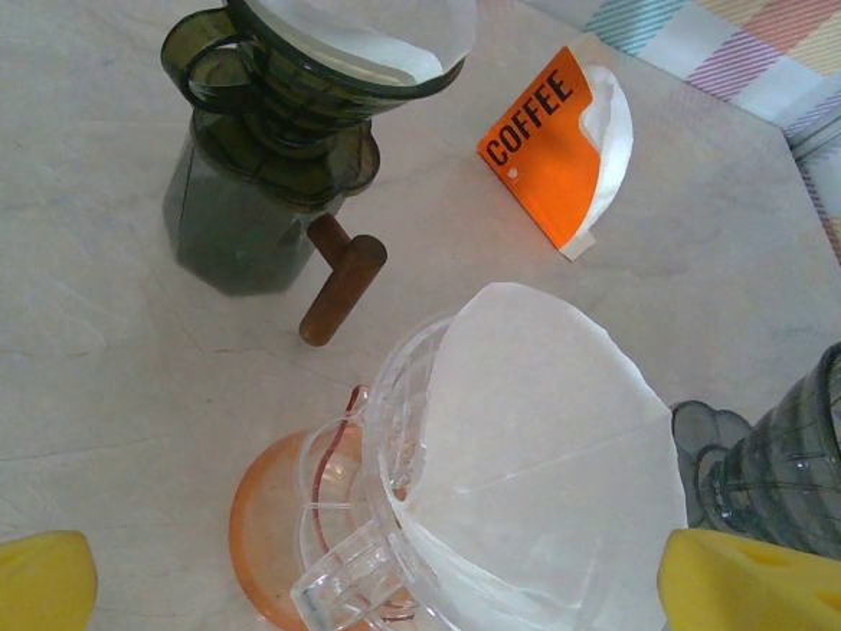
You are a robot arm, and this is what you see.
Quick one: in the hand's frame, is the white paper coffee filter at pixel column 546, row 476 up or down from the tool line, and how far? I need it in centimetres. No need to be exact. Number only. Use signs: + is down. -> 5
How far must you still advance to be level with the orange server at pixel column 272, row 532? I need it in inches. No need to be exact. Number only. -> 6
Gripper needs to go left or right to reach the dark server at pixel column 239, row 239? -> left
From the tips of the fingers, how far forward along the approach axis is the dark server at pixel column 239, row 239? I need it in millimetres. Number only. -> 217
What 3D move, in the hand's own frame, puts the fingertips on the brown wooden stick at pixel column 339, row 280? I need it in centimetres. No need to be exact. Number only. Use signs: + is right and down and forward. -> -2, 2, 20
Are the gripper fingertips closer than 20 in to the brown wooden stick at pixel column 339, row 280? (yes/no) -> Yes.
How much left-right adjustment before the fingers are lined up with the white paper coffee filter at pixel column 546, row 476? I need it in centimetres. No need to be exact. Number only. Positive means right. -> 6
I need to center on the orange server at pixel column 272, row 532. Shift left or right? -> left
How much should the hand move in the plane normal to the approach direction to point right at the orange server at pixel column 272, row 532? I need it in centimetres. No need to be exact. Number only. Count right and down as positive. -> -5, 14
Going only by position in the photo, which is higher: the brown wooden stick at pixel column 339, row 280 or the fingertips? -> The brown wooden stick at pixel column 339, row 280.
